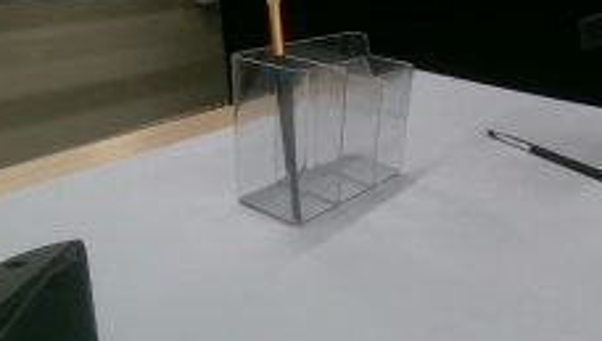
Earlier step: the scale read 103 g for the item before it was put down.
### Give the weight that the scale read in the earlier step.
103 g

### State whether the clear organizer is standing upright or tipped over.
Standing upright.

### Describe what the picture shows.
A clear plastic organizer with several compartments stands on a white surface with a thin orange-and-dark stick-like object in it, while dark gripper-like parts and a slim dark tool appear near the edges.

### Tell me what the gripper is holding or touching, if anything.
The gripper doesn't appear to be holding or touching anything.

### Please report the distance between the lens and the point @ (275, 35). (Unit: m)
Roughly 0.386 m.

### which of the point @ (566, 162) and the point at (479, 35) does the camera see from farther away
The point at (479, 35).

